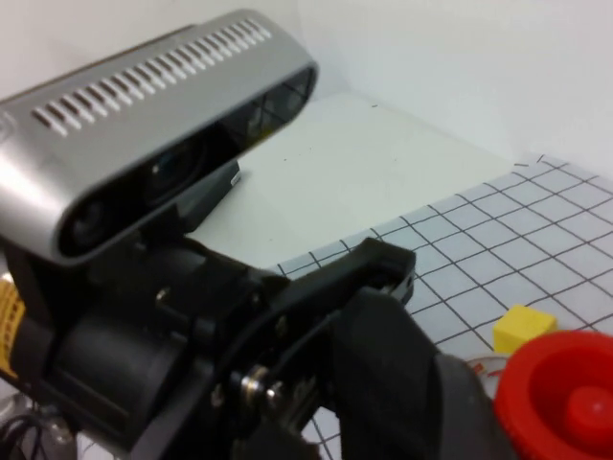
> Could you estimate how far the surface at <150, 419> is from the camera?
0.144 m
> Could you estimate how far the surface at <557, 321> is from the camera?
0.469 m
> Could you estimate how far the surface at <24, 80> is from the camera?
0.991 m
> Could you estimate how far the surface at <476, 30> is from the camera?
0.688 m
